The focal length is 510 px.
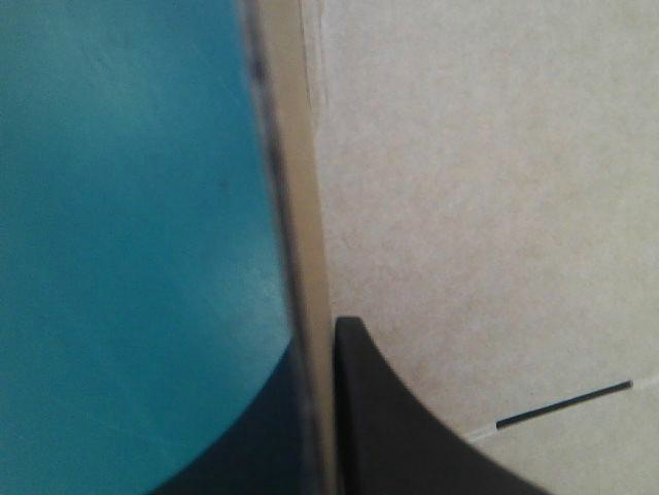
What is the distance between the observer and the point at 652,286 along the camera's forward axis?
0.707 feet

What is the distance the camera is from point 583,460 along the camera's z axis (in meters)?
0.235

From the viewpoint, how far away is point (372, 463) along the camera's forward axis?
0.064 metres

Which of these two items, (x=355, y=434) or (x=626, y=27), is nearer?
(x=355, y=434)

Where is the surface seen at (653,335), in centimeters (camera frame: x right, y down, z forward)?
(14.0, 4.8, 21.9)

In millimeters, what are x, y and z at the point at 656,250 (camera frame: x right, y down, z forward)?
(137, 12, 213)

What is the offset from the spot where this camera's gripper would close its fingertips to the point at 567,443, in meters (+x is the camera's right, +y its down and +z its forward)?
(0.109, 0.070, 0.115)

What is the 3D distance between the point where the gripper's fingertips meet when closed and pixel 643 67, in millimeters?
174

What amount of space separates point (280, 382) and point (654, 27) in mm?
202

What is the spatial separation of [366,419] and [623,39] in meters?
0.195

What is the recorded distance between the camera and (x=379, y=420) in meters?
0.075

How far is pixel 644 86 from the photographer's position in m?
0.203

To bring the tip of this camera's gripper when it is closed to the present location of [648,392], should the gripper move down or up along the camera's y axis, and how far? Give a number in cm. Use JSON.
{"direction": "down", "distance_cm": 4.3}

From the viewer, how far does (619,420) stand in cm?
22.9

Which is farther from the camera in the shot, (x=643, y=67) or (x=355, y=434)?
(x=643, y=67)

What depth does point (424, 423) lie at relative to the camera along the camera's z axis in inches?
2.94

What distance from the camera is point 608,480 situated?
235 mm

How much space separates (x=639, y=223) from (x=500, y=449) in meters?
0.119

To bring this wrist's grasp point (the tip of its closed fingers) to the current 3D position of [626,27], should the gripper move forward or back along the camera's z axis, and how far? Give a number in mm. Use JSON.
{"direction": "forward", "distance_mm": 80}

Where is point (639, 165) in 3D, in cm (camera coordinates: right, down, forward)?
(12.7, -2.3, 20.8)

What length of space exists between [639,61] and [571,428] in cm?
16.0

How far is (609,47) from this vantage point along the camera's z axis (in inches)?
7.98

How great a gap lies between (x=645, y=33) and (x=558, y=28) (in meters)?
0.032
